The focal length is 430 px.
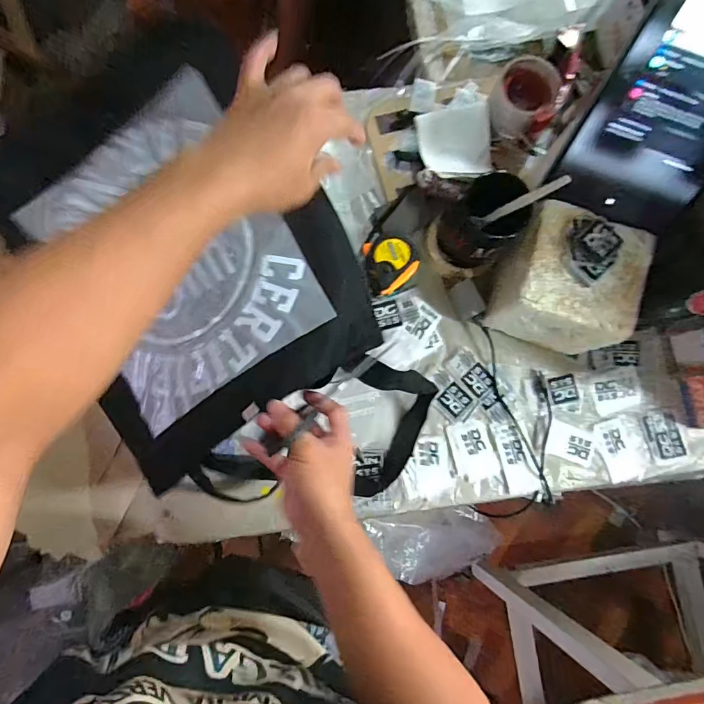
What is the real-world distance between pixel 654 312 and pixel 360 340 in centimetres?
41.6

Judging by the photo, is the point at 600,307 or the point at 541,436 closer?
the point at 600,307

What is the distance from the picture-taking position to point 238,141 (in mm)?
293

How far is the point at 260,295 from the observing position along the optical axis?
0.466m

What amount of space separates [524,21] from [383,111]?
293 mm

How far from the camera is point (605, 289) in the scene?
514 millimetres

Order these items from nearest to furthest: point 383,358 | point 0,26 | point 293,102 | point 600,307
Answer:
point 293,102 → point 600,307 → point 383,358 → point 0,26

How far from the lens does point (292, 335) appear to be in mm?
452

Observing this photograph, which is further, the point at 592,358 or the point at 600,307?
the point at 592,358

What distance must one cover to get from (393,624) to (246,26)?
197.5cm

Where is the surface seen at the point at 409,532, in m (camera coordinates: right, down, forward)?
(0.107, 0.343, 0.805)

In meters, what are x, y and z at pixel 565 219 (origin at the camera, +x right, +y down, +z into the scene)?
(0.242, -0.150, 0.518)

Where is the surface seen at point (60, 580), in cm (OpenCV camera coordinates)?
(-82.5, 64.6, 112.1)

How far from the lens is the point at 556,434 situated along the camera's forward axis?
0.597 m

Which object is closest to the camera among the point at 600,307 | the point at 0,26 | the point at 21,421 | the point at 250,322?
the point at 21,421

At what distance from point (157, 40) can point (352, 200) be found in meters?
1.614

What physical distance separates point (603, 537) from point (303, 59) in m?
1.669

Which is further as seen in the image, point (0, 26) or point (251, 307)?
point (0, 26)

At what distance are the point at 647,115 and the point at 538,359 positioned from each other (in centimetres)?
29.2

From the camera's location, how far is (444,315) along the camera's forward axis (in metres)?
0.614

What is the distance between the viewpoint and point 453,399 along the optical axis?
0.588 m

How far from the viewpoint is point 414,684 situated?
0.333 metres

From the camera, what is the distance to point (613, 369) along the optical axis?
24.54 inches
